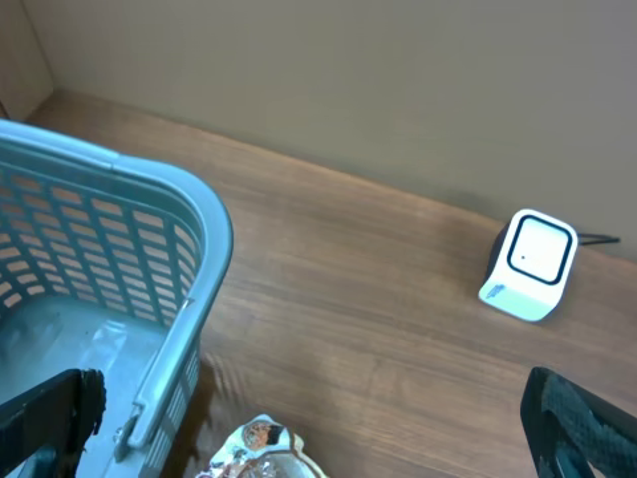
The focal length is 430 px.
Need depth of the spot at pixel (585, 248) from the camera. around 68.1 centimeters
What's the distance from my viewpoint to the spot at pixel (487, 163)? around 63.1 centimeters
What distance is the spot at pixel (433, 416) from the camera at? around 50.9 centimeters
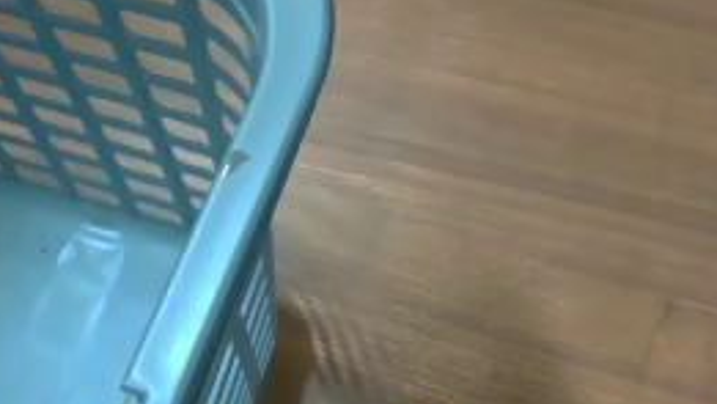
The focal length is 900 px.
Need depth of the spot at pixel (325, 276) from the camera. around 51.1 centimeters
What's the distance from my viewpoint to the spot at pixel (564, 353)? around 48.4 centimeters
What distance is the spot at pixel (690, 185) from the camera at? around 52.3 centimeters
